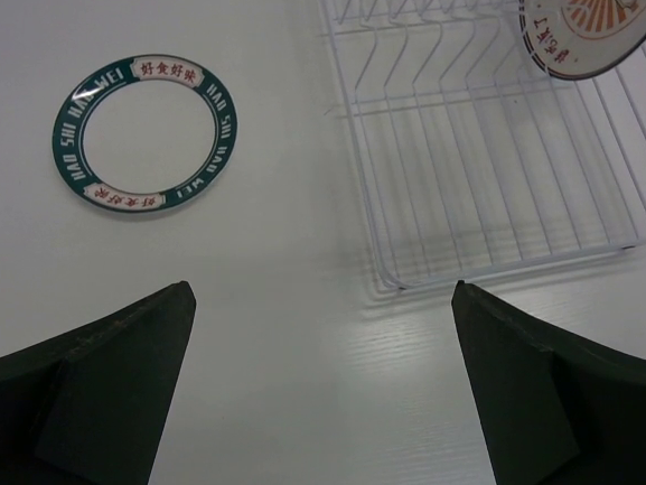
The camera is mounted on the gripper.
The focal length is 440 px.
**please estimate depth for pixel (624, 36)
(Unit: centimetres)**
I'd say 37.2 cm.

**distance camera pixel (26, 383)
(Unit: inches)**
Depth: 2.9 in.

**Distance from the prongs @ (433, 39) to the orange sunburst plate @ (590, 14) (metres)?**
About 0.159 m.

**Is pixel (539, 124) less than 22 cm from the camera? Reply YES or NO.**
NO.

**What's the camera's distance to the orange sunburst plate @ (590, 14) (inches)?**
Looks like 15.8 in.

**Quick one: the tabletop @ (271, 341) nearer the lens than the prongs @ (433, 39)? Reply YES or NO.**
YES.

